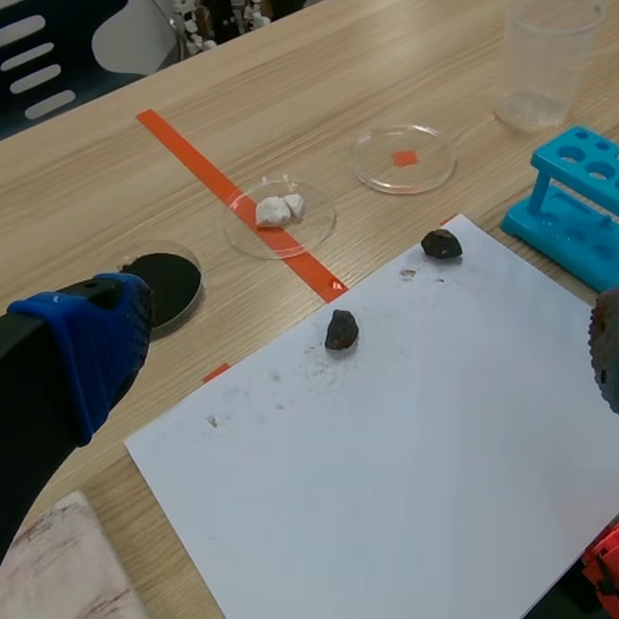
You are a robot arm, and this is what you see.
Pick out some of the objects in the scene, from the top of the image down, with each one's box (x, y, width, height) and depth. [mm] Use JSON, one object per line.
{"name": "clear petri dish", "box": [352, 124, 104, 71], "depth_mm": 483}
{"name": "clear petri dish", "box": [224, 174, 112, 84], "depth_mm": 442}
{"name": "white chunk", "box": [283, 193, 21, 27], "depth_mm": 444}
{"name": "white chunk", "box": [256, 196, 36, 31], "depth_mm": 437}
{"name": "dark rock", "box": [421, 229, 42, 31], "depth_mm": 398}
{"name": "clear petri dish", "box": [106, 240, 97, 100], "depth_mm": 416}
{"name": "dark rock", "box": [325, 310, 34, 41], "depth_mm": 356}

